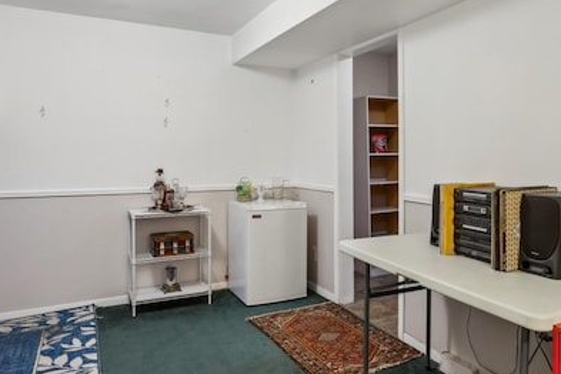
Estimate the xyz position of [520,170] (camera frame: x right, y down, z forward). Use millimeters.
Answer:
(1178, -79, 2087)

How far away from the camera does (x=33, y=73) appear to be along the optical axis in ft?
12.5

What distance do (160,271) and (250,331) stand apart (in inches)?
48.9

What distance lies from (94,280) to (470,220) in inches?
127

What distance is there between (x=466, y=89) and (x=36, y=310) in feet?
11.9

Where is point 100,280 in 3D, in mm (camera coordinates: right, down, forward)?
(-1456, 765, 4085)

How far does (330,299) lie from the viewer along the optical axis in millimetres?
3977

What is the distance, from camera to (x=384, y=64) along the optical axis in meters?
4.88

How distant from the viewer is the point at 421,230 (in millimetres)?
2804

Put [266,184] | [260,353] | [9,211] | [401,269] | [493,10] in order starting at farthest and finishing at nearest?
1. [266,184]
2. [9,211]
3. [260,353]
4. [493,10]
5. [401,269]

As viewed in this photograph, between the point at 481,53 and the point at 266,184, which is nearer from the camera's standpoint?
the point at 481,53

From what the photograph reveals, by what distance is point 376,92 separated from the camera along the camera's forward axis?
482cm

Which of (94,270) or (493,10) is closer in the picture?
(493,10)

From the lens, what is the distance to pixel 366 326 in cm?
239

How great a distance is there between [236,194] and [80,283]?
1445mm

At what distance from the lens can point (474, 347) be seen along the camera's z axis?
2.40 m

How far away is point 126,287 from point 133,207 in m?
0.68

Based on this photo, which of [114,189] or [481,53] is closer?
[481,53]

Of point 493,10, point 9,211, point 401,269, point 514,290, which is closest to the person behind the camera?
point 514,290

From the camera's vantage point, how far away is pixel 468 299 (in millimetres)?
1490

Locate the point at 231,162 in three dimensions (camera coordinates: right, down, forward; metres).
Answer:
(-0.44, -0.24, 4.44)

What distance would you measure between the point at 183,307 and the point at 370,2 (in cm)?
284

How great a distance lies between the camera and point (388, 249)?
7.15 ft
